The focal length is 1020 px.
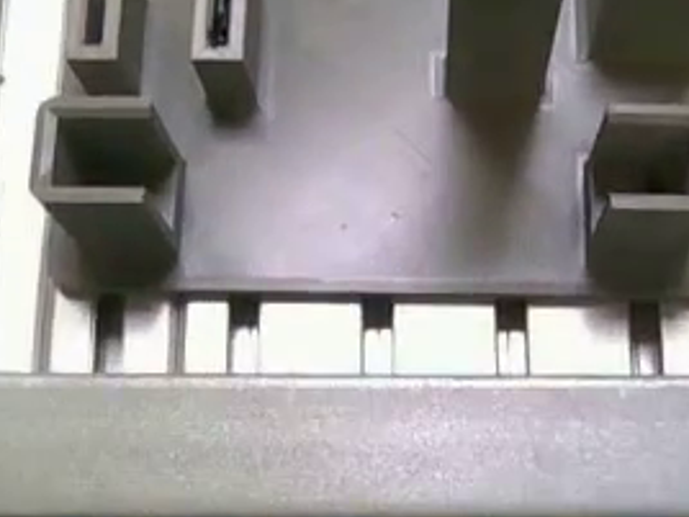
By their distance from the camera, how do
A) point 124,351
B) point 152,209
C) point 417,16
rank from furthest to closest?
point 417,16 > point 124,351 > point 152,209

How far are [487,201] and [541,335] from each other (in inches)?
1.70

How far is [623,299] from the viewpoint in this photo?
29.5 centimetres

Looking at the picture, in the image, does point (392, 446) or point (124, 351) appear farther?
point (124, 351)

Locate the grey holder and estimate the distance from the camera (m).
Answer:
[379, 168], 0.311 m

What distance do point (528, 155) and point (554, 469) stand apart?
21.0 centimetres

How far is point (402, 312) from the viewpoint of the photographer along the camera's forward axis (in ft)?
0.986

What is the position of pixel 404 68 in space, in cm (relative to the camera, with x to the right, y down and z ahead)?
(1.9, -5.7, 32.3)

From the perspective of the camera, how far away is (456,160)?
311mm

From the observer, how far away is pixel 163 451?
4.47 inches

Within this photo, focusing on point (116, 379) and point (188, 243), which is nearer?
point (116, 379)

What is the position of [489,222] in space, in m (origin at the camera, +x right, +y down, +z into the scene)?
(0.043, -0.010, 0.303)

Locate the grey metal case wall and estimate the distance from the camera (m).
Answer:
(250, 448), 0.113 m

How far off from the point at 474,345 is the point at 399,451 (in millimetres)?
187

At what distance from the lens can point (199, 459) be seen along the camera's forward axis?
113mm

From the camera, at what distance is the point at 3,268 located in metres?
0.314

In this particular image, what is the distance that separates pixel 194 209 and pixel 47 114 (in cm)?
5.1

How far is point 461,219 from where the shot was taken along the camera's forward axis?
0.304 metres

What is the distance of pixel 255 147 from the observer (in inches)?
12.44
